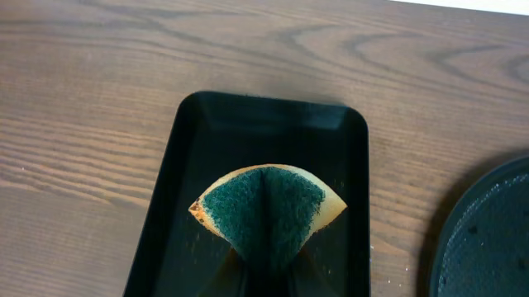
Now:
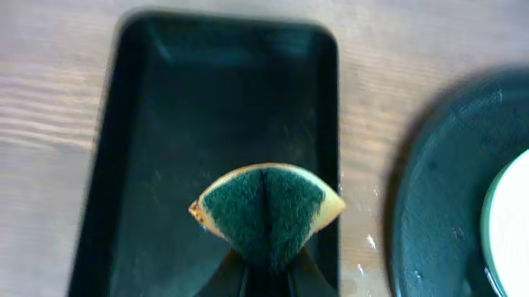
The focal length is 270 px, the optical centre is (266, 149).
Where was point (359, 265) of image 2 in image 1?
out of view
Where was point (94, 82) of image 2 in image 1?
[153, 147]
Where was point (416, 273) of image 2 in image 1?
out of view
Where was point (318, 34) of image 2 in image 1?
[348, 110]
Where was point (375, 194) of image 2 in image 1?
[406, 269]
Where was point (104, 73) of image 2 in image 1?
[160, 138]
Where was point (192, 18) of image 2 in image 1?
[240, 98]
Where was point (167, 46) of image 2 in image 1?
[215, 118]
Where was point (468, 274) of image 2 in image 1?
out of view
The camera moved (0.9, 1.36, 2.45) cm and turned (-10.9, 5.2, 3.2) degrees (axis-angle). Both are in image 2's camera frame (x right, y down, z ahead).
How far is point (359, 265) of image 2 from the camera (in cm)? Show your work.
Same point in image 1: out of view, so can't triangulate
Estimated depth ≈ 23.2 cm
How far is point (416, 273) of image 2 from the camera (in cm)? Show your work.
Same point in image 1: out of view, so can't triangulate
Estimated depth ≈ 23.0 cm
